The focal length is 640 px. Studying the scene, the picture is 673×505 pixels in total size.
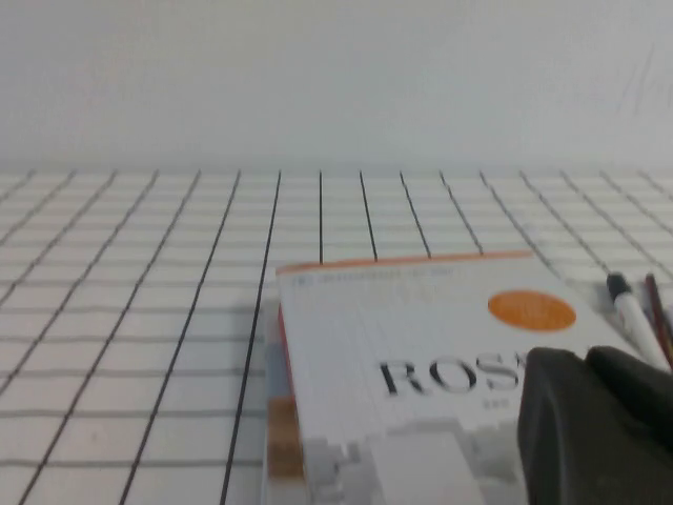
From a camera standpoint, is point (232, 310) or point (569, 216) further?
point (569, 216)

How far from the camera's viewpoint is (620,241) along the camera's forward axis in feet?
1.92

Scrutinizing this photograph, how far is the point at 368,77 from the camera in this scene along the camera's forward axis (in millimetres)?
706

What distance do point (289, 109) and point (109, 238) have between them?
0.836ft

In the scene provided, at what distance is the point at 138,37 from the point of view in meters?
0.67

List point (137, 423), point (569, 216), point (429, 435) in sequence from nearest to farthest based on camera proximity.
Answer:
point (429, 435), point (137, 423), point (569, 216)

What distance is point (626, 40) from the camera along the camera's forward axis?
2.317 ft

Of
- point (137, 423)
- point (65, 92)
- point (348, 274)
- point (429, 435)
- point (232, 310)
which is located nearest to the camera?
point (429, 435)

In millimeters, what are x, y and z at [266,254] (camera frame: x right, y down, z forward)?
(-56, -6, 555)

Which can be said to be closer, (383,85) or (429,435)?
(429,435)

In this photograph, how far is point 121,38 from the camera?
0.67 m

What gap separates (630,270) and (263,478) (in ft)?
1.20

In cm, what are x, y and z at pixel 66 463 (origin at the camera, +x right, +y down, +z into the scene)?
(-13.7, 10.5, 33.4)

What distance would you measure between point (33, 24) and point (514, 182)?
1.781 ft

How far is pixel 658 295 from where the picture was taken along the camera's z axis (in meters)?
0.48

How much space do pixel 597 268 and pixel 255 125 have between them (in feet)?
1.31

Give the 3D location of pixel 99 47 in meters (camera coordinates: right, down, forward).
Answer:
(-0.242, -0.224, 0.675)

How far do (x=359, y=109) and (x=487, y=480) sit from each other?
53.3cm

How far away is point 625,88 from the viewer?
2.401ft

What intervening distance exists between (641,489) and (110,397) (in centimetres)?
35.9

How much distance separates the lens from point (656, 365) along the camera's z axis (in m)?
0.40

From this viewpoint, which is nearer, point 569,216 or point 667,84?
point 569,216

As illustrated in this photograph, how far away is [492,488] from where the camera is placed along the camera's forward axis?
25.7cm
